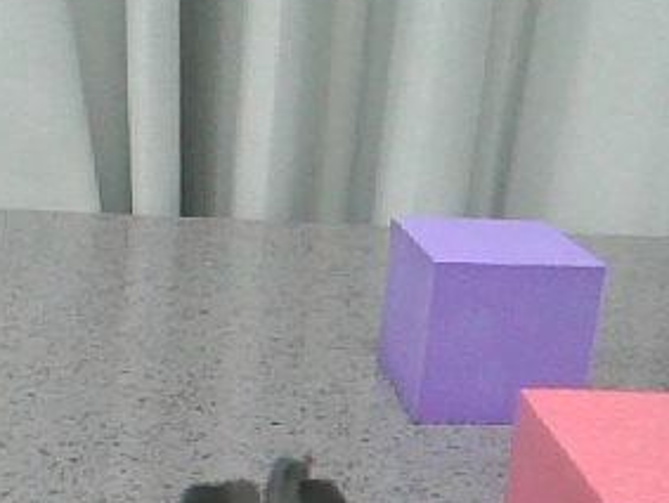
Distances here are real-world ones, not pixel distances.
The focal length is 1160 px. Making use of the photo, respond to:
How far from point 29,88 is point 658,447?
438mm

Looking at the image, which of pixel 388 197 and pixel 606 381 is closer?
pixel 606 381

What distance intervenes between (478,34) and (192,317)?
0.255 meters

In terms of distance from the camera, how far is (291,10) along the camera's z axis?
0.619 metres

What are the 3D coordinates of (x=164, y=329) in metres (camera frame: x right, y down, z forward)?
(-0.070, 0.032, 0.472)

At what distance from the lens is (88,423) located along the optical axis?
0.378 m

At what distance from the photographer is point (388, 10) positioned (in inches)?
25.62

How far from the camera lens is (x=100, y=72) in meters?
0.628

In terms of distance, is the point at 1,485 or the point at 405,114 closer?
the point at 1,485

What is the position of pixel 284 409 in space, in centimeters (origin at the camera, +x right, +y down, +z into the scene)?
(-1.7, 5.6, 40.5)

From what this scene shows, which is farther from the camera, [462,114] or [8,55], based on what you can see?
[462,114]

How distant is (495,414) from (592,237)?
29.5 cm

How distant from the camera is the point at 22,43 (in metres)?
0.604

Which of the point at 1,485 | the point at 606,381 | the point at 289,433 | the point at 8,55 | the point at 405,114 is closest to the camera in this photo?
the point at 1,485

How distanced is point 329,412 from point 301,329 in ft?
0.277

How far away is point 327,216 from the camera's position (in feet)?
2.234

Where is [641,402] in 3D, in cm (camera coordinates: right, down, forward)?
(7.5, 3.7, 29.0)

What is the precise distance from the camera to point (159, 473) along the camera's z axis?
0.350m

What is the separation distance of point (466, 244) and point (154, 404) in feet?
0.402

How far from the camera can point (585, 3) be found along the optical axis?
0.662 meters

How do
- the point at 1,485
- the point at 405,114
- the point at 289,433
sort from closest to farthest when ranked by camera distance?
the point at 1,485
the point at 289,433
the point at 405,114

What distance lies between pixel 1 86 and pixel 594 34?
0.327m

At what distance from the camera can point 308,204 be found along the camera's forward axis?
67.5 centimetres
